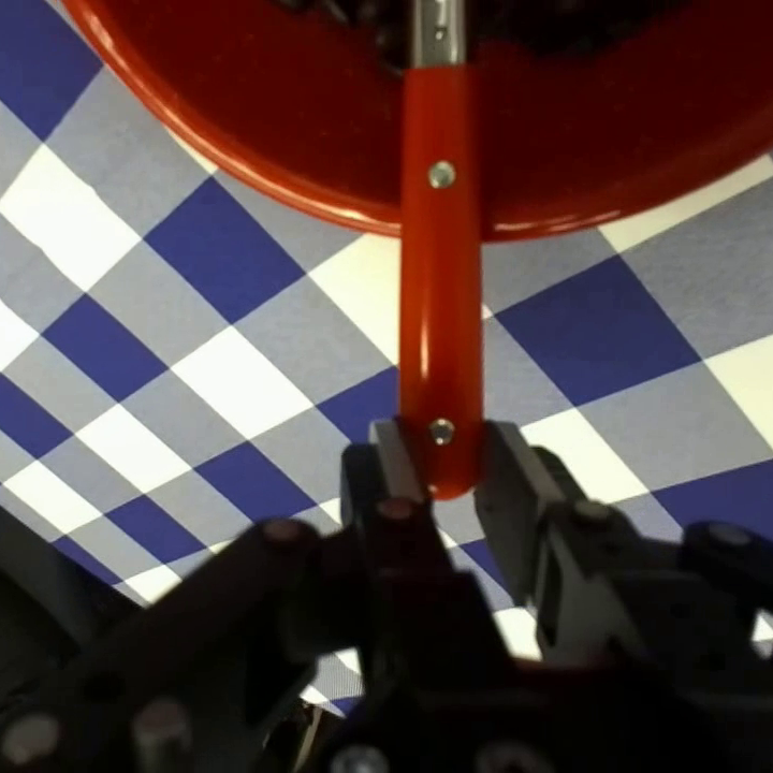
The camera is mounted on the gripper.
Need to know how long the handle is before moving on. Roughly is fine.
88 millimeters
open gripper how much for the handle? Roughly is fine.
16 millimeters
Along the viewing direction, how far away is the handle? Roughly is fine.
159 millimeters
